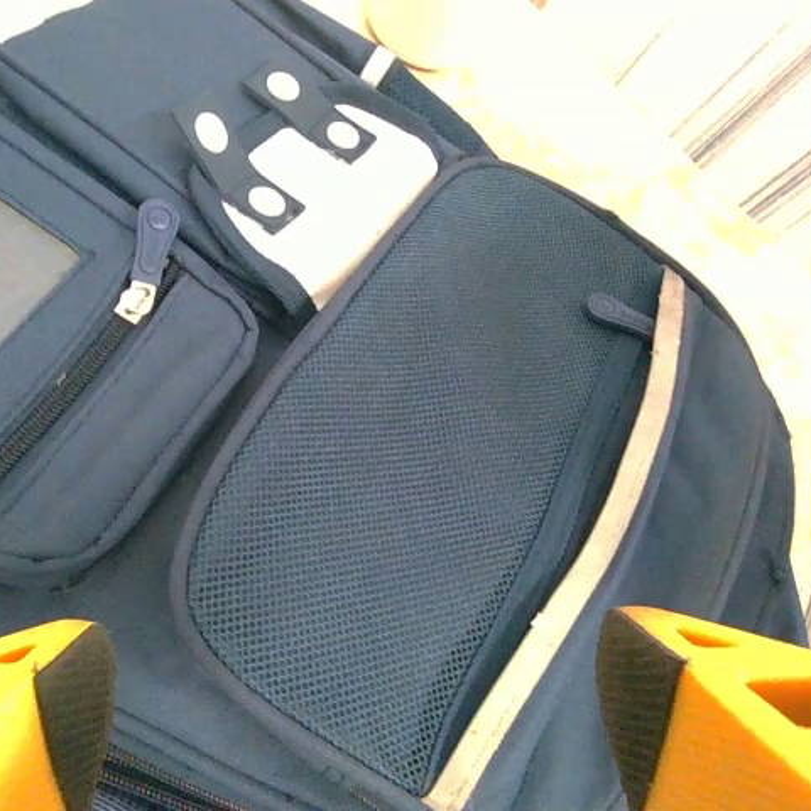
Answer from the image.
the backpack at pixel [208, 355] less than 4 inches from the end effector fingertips No.
